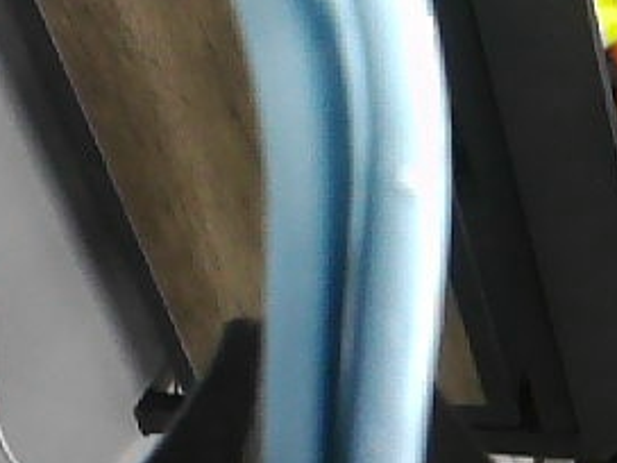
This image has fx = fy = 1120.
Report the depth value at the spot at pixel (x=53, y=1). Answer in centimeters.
The range from the camera to the spot at pixel (x=53, y=1) is 126.6 centimeters.
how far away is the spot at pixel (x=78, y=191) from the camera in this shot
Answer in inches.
Measured from the camera, the spot at pixel (x=78, y=191) is 58.4 inches away.
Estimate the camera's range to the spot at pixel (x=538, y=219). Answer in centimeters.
The camera sees the spot at pixel (x=538, y=219) at a depth of 118.3 centimeters.
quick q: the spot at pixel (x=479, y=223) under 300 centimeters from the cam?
yes
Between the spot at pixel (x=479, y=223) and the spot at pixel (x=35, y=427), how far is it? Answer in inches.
The 3D distance between the spot at pixel (x=35, y=427) and the spot at pixel (x=479, y=223) comes to 24.5 inches.
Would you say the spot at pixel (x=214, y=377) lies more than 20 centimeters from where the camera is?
no
